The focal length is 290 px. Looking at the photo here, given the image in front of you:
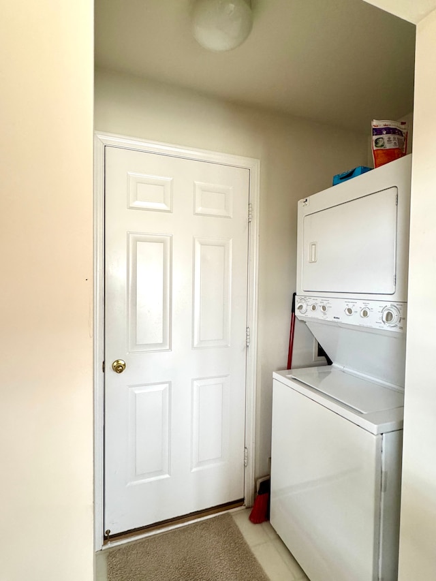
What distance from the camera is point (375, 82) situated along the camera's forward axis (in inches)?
63.5

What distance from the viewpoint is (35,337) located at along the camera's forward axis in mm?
458

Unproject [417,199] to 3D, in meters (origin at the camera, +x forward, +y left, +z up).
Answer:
(0.92, -0.64, 0.29)

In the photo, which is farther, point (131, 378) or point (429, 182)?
point (131, 378)

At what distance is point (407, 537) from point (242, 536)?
3.44ft

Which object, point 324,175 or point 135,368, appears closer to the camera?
point 135,368

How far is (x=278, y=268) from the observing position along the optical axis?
1.94m

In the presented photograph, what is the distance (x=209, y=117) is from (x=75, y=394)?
1.76 m

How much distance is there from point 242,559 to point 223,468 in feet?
1.42

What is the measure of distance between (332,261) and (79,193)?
4.25 feet

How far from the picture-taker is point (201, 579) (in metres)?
1.40

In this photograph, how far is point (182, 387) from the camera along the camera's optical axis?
173cm

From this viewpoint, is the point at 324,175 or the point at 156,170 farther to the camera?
the point at 324,175

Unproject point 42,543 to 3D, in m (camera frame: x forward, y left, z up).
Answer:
(0.47, 0.28, -0.41)

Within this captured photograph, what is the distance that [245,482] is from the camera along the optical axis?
187 cm

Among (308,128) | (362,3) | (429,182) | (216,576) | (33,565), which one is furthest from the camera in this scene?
(308,128)

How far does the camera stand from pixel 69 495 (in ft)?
1.59

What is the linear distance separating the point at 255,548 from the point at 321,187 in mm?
2245

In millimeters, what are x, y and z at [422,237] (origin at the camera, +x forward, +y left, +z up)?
(905, -640, 166)

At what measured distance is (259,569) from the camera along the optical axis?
1.46m

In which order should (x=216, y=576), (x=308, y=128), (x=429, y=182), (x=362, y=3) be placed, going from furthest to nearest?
(x=308, y=128)
(x=216, y=576)
(x=362, y=3)
(x=429, y=182)

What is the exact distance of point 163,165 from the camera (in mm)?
1651

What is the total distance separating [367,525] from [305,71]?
2089 mm
